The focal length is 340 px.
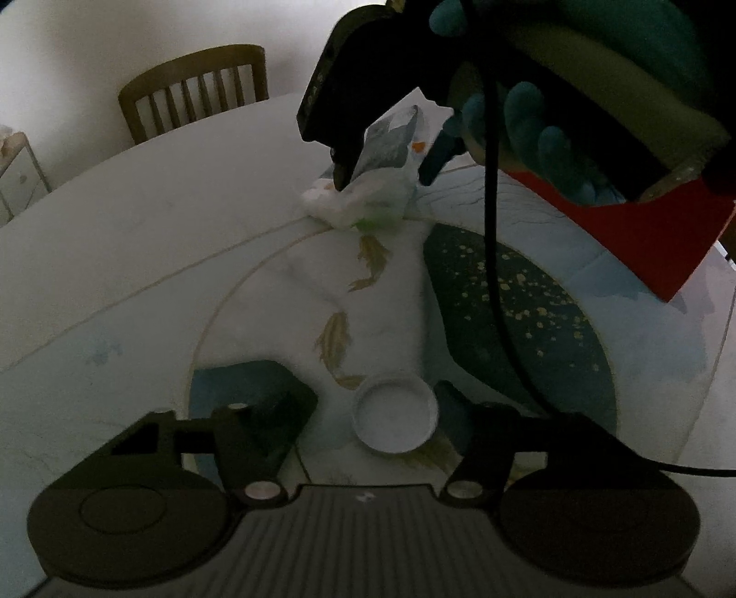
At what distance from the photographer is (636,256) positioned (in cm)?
21.3

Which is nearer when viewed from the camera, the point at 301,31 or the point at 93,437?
the point at 93,437

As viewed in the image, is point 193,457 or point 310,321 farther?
point 310,321

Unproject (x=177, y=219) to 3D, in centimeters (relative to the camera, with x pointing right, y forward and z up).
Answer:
(-15.8, 25.4, 7.3)

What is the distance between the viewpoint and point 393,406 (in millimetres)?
148

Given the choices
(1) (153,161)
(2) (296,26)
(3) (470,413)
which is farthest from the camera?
(2) (296,26)

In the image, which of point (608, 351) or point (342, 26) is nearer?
point (342, 26)

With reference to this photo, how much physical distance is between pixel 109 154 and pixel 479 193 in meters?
1.112

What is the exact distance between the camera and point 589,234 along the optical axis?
0.812 feet

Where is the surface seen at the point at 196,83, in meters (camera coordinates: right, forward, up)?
(-0.515, 0.794, 0.677)

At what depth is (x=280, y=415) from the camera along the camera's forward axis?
0.107 m

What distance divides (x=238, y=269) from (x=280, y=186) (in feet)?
0.321

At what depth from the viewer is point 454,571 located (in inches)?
1.53

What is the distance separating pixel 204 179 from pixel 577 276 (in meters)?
0.335

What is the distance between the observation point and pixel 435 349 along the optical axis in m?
0.183

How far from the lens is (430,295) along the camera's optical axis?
0.206 m

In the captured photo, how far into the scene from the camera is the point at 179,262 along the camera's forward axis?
223 mm

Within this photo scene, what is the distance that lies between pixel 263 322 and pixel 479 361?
4.86 inches

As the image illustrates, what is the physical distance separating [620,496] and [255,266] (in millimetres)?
223

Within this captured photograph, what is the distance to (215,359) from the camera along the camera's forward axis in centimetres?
17.7

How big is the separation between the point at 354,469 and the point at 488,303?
4.93 inches

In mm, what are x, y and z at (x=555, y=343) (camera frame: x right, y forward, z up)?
(115, 183, -23)

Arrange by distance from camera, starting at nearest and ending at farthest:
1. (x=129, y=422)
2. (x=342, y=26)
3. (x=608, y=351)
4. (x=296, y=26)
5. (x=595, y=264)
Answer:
(x=342, y=26), (x=129, y=422), (x=608, y=351), (x=595, y=264), (x=296, y=26)
